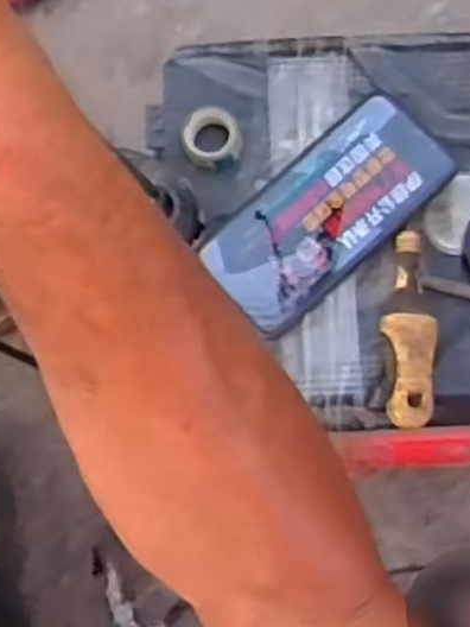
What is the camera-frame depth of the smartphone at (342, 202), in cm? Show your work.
Edges: (232, 299), (419, 126)
Real span parallel to the image plane: about 15.7 cm
Apparent span = sqrt((419 - 232)^2 + (299 - 126)^2) = 255 px
Focal length: about 850 px
Depth = focal length * real span / apparent span = 850 * 15.7 / 255 = 52.3 cm
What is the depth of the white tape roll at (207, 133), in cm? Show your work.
Edges: (211, 106), (211, 169)
Real span parallel to the image plane: about 4.0 cm
Apparent span = 169 - 106 = 63 px
Depth = focal length * real span / apparent span = 850 * 4.0 / 63 = 54.0 cm
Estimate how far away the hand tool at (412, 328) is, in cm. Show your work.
Edges: (408, 228), (408, 428)
Real span parallel to the image plane: about 11.9 cm
Apparent span = 428 - 228 = 200 px
Depth = focal length * real span / apparent span = 850 * 11.9 / 200 = 50.6 cm
